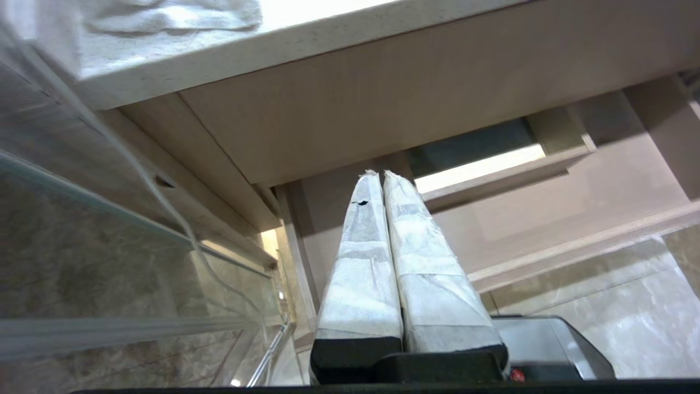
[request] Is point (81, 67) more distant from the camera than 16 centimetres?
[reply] Yes
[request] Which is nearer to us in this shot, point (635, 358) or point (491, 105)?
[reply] Point (491, 105)
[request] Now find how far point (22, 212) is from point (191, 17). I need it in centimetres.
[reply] 19.3 centimetres
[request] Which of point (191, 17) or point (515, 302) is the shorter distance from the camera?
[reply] Point (191, 17)
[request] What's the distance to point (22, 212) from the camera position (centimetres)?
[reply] 25.3 centimetres
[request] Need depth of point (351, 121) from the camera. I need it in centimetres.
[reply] 50.9 centimetres
